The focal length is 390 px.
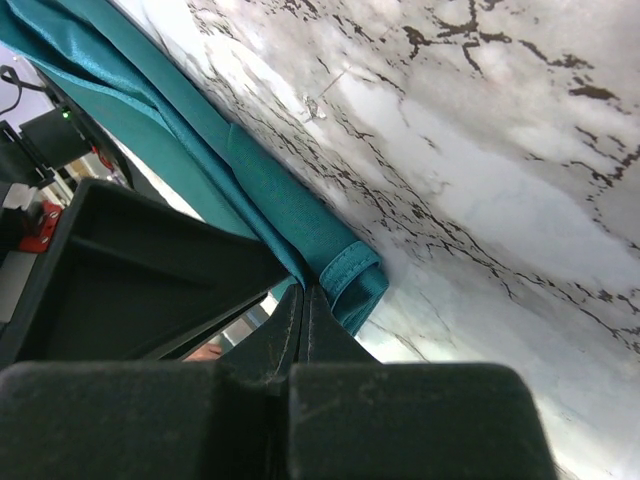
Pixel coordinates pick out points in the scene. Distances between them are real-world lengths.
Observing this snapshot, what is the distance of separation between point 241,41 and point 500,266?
96mm

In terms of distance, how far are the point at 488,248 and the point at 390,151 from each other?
0.033m

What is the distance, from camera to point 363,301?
0.139 meters

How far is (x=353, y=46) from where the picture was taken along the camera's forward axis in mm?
85

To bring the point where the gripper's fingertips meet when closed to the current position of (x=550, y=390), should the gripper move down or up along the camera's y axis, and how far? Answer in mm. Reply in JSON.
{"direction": "down", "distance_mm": 21}

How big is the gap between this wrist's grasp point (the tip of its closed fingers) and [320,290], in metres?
0.014

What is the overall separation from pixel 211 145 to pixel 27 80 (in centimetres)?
50.7

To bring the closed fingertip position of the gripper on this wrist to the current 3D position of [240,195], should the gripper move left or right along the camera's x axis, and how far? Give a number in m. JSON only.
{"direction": "left", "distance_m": 0.027}

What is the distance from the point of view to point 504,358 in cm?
11.5

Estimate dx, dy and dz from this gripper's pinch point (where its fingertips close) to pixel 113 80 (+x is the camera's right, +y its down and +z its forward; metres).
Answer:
(-0.088, -0.092, 0.026)

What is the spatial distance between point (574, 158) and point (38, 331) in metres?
0.130

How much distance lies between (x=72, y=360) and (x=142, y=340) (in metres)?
0.019

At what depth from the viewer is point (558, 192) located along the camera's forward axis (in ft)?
0.229

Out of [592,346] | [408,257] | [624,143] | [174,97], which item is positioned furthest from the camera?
[174,97]

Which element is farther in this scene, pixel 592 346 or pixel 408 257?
pixel 408 257

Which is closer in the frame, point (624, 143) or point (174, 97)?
point (624, 143)

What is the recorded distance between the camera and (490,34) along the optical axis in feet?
0.203

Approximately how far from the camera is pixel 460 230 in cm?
9.6

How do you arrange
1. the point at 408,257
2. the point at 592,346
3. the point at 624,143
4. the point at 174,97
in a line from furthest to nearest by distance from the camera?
the point at 174,97
the point at 408,257
the point at 592,346
the point at 624,143

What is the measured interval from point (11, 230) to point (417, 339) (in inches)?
5.71

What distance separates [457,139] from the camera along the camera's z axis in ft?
0.260

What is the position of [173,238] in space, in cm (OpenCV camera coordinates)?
(-5.4, -0.1, 14.2)

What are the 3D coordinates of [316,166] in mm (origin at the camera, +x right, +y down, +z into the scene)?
(-2, -25, 129)

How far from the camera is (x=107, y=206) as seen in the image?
0.132m

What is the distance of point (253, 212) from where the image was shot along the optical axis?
155 mm

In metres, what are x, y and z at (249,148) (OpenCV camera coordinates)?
(-0.028, -0.036, 0.149)
